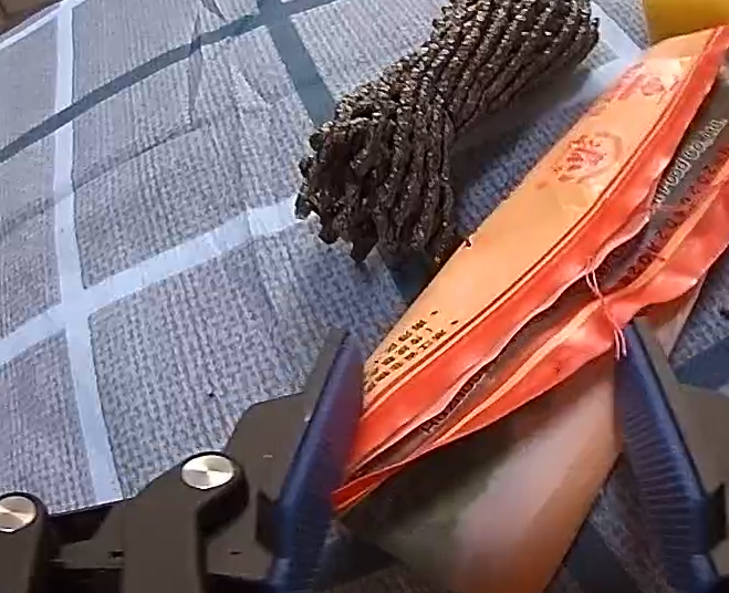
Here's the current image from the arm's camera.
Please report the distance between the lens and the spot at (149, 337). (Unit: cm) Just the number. 19.7
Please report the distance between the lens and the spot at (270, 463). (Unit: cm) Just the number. 9.1
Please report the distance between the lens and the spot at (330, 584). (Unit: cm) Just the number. 14.9
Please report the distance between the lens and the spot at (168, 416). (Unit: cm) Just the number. 18.2
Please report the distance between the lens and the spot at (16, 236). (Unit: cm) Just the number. 24.0
